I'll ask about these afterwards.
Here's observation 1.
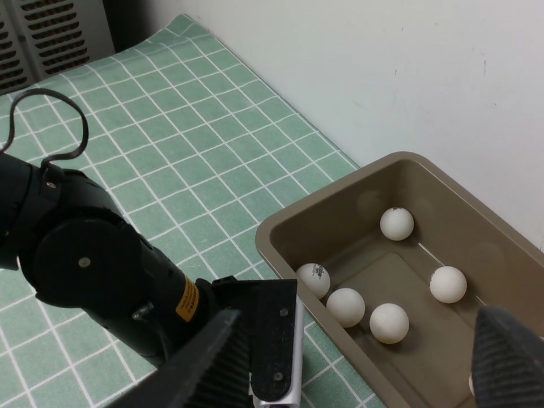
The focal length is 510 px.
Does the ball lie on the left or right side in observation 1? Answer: right
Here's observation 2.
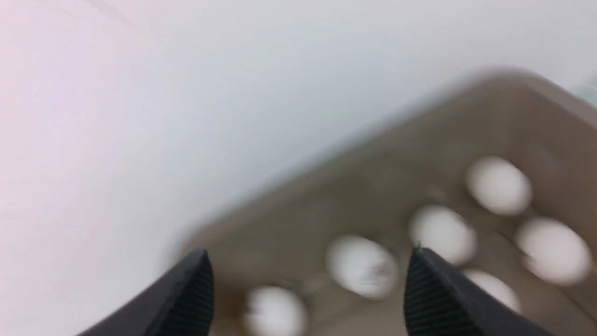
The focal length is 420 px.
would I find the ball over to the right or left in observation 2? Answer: right
